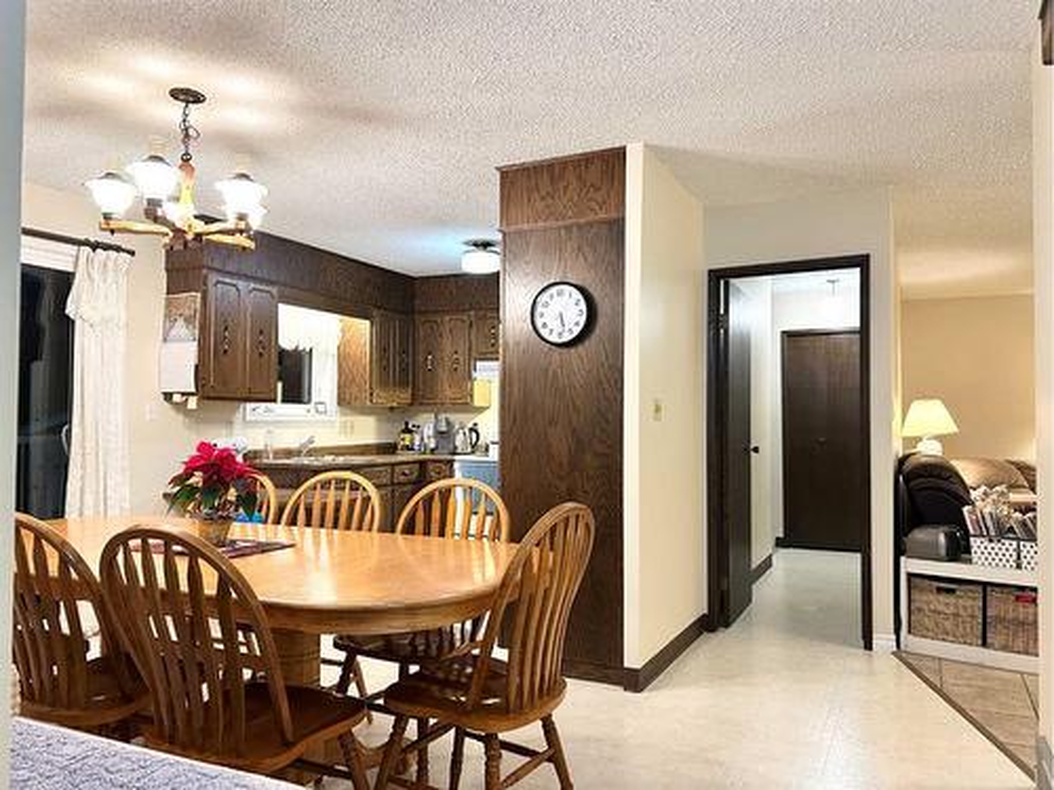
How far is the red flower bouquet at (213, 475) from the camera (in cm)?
257.2
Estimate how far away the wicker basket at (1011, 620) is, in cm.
385.2
